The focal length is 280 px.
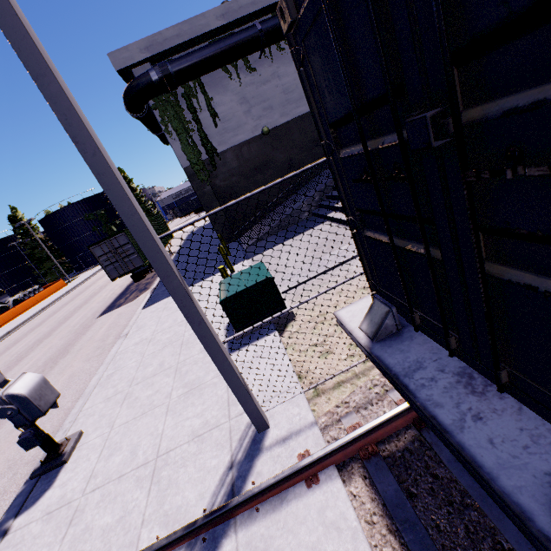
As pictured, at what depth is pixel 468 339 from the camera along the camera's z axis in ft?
5.79

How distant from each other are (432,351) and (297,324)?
430 cm

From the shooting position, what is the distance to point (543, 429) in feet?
4.66

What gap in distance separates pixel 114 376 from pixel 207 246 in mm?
12953

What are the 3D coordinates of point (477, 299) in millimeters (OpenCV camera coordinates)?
(1104, 133, 1516)

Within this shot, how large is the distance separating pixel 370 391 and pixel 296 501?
65.8 inches

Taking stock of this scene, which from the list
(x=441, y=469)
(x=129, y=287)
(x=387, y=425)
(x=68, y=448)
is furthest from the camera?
(x=129, y=287)

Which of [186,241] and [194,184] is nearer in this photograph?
[194,184]

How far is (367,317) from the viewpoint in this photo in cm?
263

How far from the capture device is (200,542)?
3.00 meters

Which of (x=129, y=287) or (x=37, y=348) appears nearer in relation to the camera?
(x=37, y=348)

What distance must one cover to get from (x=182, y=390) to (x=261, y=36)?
634 inches

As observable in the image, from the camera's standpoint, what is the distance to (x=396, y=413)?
3.20 metres

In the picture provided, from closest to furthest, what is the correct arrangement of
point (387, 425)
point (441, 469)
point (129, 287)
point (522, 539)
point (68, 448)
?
1. point (522, 539)
2. point (441, 469)
3. point (387, 425)
4. point (68, 448)
5. point (129, 287)

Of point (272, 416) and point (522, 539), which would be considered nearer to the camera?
point (522, 539)

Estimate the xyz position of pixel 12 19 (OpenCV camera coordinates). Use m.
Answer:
(-2.10, -2.04, 2.22)

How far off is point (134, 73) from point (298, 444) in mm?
17650

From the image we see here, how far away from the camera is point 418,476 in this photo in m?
2.79

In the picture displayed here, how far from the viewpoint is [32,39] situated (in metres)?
2.28

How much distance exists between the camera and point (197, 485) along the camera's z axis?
143 inches

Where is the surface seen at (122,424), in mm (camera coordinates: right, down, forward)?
(-2988, 2925, 5428)

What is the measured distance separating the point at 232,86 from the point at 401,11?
56.4ft

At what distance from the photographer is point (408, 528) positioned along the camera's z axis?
2481 mm
